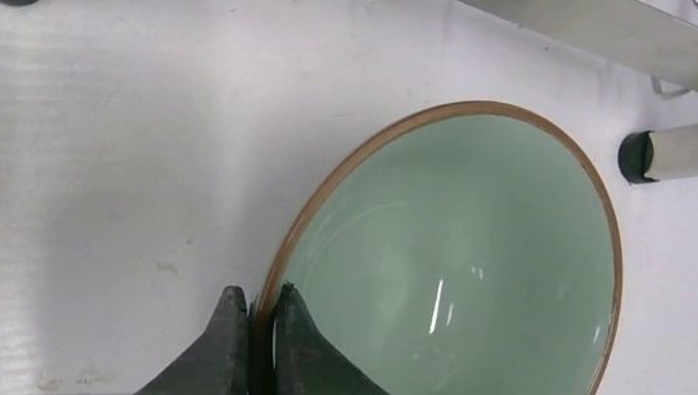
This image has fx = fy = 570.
Using depth, how far is the spot at (148,136) from the spot at (347,31)?
Looks like 8.4 cm.

Determine the distance from the spot at (540,28) to the spot at (566,227).
Somewhere around 6.2 cm.

How far away from the viewer does the spot at (197,145) sit?
About 18.8 cm.

What's the distance to the spot at (578,93) from the camera position?
The spot at (578,93) sits about 26.0 cm away.

Between the spot at (197,145) and the spot at (80,101), how far is it?
Looks like 4.0 cm.

Please report the distance between the lens and the spot at (347,31).
Maybe 21.5 cm.

Find the distance between the spot at (80,101) and the camera.
I'd estimate 17.2 cm.

How far off is the spot at (566,227) from whoever took this picture?
Its depth is about 18.1 cm.

